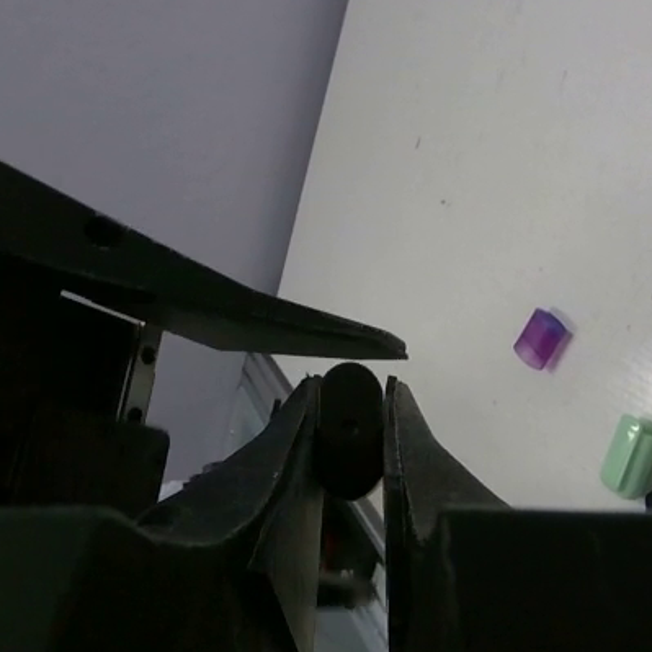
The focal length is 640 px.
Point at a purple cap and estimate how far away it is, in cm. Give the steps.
Pixel: (546, 334)
Opposite edges: (523, 361), (556, 318)
Span in the image = √((556 - 523)² + (361 - 318)²) = 54 px
Real span ≈ 3.4 cm
Distance from the camera = focal length · real span / span in the image = 640 · 3.4 / 54 = 40.3 cm
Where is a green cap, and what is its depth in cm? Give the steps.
Pixel: (629, 473)
Opposite edges: (621, 496), (648, 420)
Span in the image = √((648 - 621)² + (496 - 420)²) = 81 px
Real span ≈ 4.3 cm
Distance from the camera = focal length · real span / span in the image = 640 · 4.3 / 81 = 34.0 cm
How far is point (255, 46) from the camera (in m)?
0.72
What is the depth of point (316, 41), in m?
0.74
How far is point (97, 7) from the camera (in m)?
0.64
